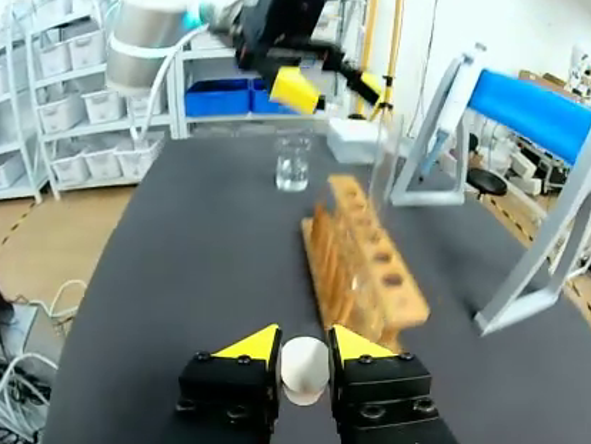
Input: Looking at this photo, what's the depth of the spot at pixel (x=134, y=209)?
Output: ~47.4 cm
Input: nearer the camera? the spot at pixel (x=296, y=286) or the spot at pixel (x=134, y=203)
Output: the spot at pixel (x=296, y=286)
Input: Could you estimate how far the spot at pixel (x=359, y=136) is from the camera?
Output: ~63.8 cm
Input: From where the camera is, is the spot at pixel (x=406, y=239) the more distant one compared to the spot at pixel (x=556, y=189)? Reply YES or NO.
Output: NO
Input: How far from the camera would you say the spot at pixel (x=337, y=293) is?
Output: ~29.1 cm
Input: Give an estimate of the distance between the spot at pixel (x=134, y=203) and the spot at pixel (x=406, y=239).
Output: ~46.5 cm
